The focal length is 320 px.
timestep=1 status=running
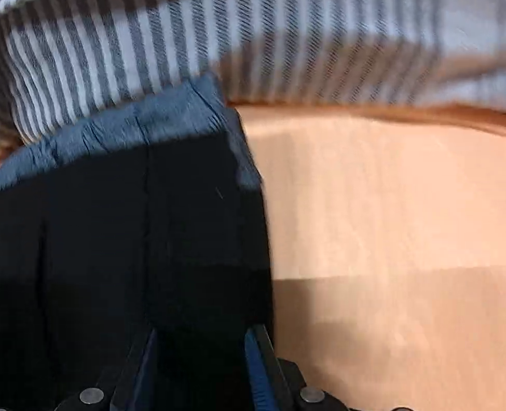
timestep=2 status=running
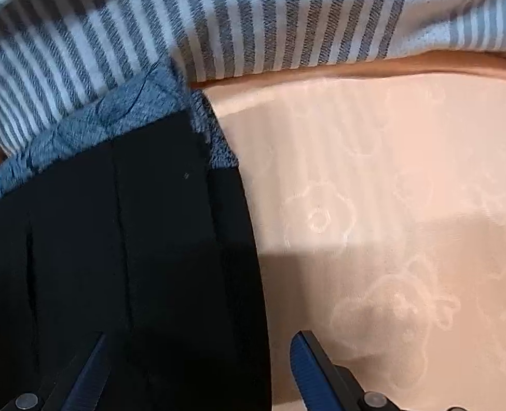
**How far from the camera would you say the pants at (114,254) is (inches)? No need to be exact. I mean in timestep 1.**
I'd estimate 5 inches.

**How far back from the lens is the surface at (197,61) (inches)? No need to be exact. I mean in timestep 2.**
Maybe 7 inches.

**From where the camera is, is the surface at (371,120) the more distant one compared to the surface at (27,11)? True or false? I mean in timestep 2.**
true

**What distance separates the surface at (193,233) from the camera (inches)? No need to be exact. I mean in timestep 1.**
5 inches from the camera.

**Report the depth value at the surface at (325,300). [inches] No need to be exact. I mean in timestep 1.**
Close to 6 inches.

